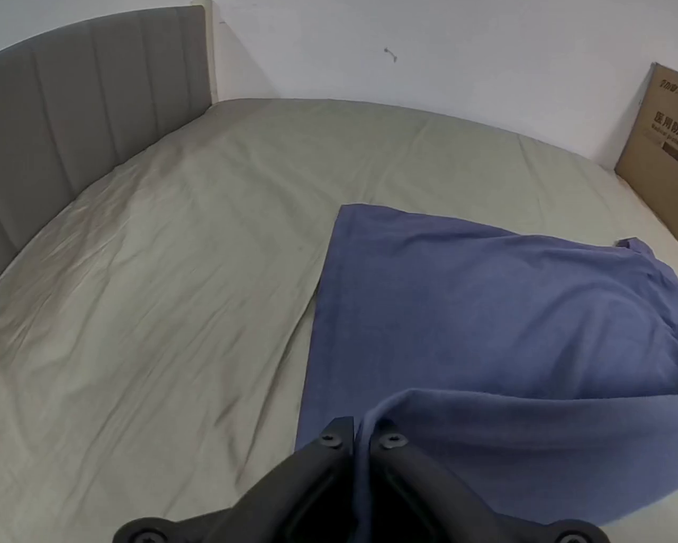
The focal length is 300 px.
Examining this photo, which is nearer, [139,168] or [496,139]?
[139,168]

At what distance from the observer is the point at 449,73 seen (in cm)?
77.3

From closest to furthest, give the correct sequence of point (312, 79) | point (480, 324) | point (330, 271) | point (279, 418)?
1. point (279, 418)
2. point (480, 324)
3. point (330, 271)
4. point (312, 79)

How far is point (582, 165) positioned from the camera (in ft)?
2.328

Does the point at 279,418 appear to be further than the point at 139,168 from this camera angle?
No

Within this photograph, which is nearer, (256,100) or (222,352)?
(222,352)

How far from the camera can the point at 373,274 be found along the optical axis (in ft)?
1.000

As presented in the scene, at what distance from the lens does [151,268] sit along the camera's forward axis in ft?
1.003

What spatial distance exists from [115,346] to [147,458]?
0.387 ft

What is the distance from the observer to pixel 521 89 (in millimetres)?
741

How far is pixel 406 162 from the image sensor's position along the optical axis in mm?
519

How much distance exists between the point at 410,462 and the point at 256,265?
27.0 centimetres

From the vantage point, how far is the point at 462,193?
448mm

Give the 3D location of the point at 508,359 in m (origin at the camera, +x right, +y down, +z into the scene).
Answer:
(0.153, 0.079, 0.235)

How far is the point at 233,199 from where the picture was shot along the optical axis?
405 mm

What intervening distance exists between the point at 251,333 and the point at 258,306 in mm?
30

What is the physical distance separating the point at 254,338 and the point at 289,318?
0.036 metres

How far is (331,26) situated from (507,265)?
884 mm

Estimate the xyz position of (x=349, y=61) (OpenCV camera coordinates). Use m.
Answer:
(0.021, -0.666, 0.804)

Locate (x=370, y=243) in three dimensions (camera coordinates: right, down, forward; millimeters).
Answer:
(35, -31, 337)

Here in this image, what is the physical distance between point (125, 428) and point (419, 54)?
1.061m

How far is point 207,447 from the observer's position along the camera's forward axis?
7.02 inches

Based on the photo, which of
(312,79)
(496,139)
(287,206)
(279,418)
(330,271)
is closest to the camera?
(279,418)
